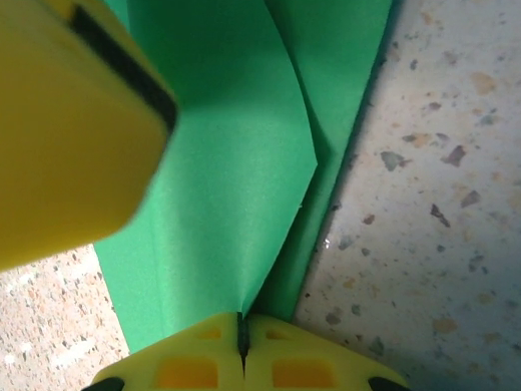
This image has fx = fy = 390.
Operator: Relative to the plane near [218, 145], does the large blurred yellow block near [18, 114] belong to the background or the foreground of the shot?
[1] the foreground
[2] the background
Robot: [1]
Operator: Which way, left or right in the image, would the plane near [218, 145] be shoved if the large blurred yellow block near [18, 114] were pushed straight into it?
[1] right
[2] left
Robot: [1]
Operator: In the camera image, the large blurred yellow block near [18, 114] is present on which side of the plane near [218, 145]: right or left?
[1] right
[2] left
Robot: [2]
